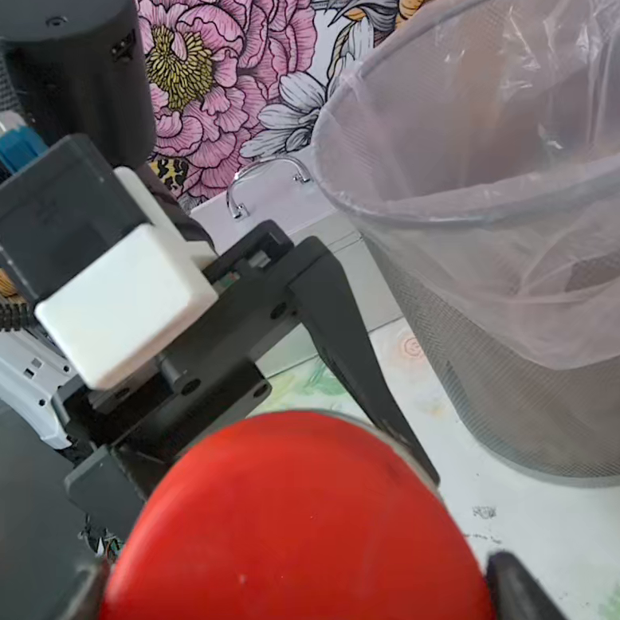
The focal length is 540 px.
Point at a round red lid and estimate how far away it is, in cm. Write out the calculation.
Location: (297, 602)
Opposite edges: (114, 571), (480, 569)
Size in the image = √((480 − 114)² + (571 − 569)²) = 366 px
Real size ≈ 5.6 cm
Depth = focal length × real size / size in the image = 540 × 5.6 / 366 = 8.3 cm
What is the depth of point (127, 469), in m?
0.173
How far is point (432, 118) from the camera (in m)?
0.433
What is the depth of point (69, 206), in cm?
11.6
